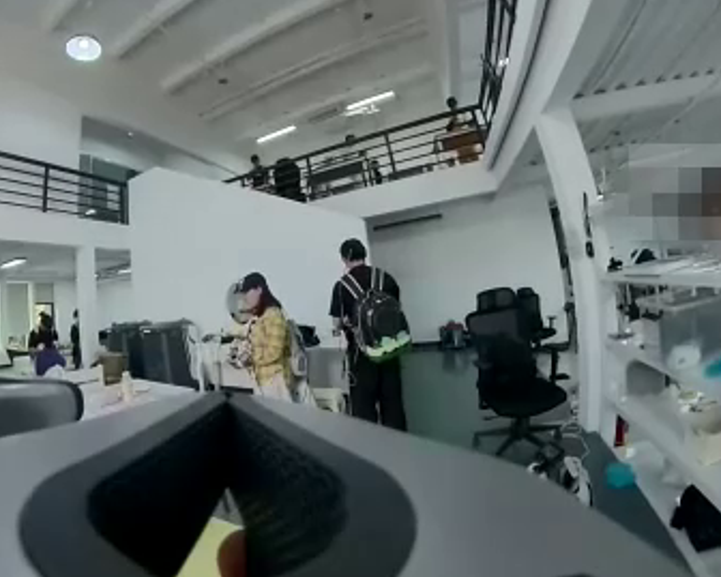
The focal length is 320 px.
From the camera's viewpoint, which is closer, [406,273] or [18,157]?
[18,157]

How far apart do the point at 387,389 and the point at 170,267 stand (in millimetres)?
3709

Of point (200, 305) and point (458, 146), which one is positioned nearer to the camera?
point (200, 305)

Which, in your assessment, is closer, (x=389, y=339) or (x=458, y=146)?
(x=389, y=339)

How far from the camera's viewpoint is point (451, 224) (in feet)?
19.567

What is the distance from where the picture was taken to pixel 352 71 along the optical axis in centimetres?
686.4

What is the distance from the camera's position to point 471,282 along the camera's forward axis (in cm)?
603.3

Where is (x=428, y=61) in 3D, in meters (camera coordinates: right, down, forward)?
(2.004, -5.284, 7.032)

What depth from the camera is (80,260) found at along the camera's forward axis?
146.48 inches

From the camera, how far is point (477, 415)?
129.38 inches

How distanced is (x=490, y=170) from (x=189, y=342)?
4913mm

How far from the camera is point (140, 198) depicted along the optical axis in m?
4.421

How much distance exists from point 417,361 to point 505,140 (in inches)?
139.31

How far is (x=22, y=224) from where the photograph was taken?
8.854 feet

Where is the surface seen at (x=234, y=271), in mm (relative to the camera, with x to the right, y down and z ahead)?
(-1614, -201, 4025)

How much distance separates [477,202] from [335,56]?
13.650 feet

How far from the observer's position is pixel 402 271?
245.60 inches

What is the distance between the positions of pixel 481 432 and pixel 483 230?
13.113ft

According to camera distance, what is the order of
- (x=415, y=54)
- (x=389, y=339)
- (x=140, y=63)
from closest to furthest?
(x=389, y=339) → (x=140, y=63) → (x=415, y=54)

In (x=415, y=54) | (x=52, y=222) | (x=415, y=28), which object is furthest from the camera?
(x=415, y=54)

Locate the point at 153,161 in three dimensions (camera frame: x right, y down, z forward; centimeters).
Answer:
(-490.7, -309.2, 634.5)

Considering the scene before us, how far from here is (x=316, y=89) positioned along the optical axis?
23.640ft

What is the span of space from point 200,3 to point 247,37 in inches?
45.80
